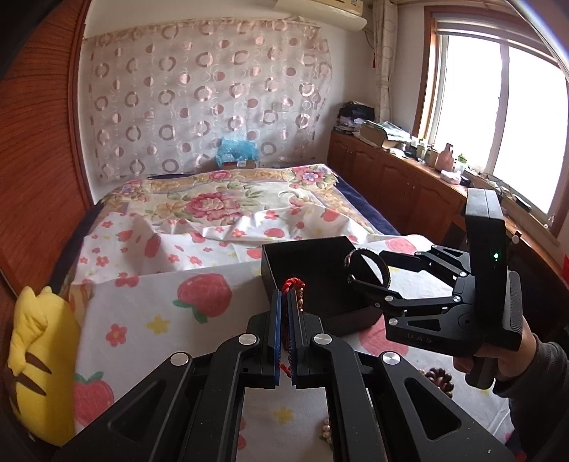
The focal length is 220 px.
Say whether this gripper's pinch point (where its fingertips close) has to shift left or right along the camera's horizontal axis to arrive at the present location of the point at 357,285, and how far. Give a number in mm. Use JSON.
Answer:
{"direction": "right", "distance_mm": 72}

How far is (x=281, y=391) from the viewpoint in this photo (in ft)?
0.621

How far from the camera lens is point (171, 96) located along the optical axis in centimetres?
136.3

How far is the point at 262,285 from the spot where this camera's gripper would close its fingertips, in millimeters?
180

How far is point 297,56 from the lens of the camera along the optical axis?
1469 mm

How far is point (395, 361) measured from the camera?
61mm

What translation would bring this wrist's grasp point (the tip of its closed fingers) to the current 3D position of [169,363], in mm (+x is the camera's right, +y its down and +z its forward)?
(-41, 9, -69)

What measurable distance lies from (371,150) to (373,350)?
5.862 feet

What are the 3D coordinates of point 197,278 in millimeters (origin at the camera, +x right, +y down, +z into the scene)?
(-127, 54, 301)

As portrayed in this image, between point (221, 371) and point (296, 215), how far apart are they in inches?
35.40

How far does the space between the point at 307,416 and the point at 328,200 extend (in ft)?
3.600

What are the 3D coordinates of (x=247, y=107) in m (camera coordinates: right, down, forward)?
(-0.333, -1.218, 1.691)

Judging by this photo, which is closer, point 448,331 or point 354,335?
point 448,331

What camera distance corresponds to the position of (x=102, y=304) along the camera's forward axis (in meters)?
0.231

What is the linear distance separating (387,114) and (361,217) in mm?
1451

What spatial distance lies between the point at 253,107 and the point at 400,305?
2046 millimetres

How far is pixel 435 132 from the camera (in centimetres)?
148.8

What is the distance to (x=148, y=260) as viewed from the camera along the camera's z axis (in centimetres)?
58.5

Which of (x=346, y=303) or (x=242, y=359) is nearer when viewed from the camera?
(x=242, y=359)

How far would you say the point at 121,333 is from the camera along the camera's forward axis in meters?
0.206

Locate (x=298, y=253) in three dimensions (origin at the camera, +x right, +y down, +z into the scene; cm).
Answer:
(2.0, 1.7, 30.6)

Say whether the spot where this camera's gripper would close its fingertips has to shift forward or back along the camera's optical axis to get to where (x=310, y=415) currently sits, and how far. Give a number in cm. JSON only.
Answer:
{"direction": "forward", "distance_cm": 3.8}

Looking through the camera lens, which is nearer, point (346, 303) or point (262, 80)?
point (346, 303)

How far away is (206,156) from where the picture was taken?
183.8 centimetres

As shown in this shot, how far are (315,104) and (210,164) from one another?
1.170 meters

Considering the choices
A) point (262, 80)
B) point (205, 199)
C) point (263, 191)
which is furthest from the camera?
point (262, 80)

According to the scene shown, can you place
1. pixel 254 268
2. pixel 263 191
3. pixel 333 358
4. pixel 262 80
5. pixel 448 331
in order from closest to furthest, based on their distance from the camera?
pixel 333 358
pixel 448 331
pixel 254 268
pixel 263 191
pixel 262 80
